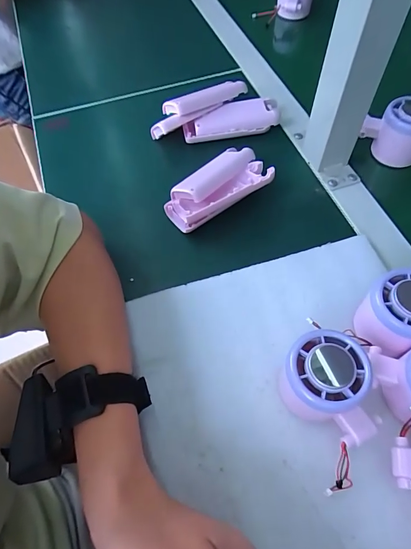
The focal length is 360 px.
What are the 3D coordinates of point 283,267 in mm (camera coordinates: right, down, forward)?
(73, -6, 338)

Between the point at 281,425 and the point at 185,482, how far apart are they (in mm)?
82

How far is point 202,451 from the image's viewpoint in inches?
10.24

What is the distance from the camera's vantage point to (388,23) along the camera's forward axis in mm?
285

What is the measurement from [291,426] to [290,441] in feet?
0.035

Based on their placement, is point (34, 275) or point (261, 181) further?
point (261, 181)

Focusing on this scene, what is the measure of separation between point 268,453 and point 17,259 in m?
0.230

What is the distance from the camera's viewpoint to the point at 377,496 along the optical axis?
24.3 centimetres

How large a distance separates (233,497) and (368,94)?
14.28 inches

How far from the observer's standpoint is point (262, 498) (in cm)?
24.5

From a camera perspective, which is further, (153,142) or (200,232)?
(200,232)

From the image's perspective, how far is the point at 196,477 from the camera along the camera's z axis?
0.252 m

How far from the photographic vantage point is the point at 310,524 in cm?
23.8

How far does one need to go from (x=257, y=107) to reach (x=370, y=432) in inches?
14.78

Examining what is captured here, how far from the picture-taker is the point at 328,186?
1.317 feet

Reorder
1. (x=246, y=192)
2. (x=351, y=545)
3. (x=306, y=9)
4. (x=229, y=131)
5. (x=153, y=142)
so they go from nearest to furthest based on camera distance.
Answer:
1. (x=351, y=545)
2. (x=246, y=192)
3. (x=229, y=131)
4. (x=306, y=9)
5. (x=153, y=142)

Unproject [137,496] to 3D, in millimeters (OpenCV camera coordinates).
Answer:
(-38, 125, 196)

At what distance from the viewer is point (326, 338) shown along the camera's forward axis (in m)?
0.249

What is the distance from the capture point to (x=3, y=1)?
28.91 inches

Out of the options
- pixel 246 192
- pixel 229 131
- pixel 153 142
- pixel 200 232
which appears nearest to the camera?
pixel 246 192

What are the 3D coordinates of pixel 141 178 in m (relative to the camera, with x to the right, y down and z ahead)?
(-0.146, -0.220, 0.836)

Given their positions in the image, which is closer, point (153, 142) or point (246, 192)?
point (246, 192)

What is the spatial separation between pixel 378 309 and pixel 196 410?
6.24 inches
